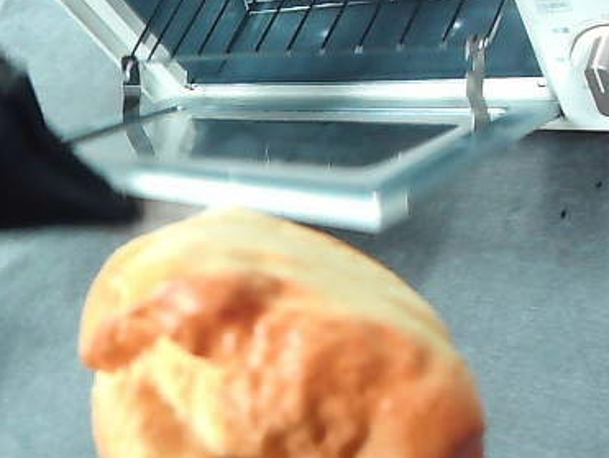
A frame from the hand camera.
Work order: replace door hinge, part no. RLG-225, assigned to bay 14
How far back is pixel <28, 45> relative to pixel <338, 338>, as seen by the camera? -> 72.9 centimeters farther.
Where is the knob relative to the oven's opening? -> The knob is on the panel to the right of the oven's opening.
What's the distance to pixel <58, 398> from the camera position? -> 49.0 centimeters from the camera.
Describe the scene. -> A small toaster oven sits on a grey surface with its door folded open, showing wire bars inside and a knob at the right. A golden-brown, bread-like item fills much of the foreground. A dark, blurry shape pokes in from the left edge.
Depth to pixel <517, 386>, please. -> About 34.9 centimeters.
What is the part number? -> The part number is RLG-225.
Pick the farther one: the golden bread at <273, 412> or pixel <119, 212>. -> The farther one is pixel <119, 212>.
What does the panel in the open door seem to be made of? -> It seems to be made of glass.
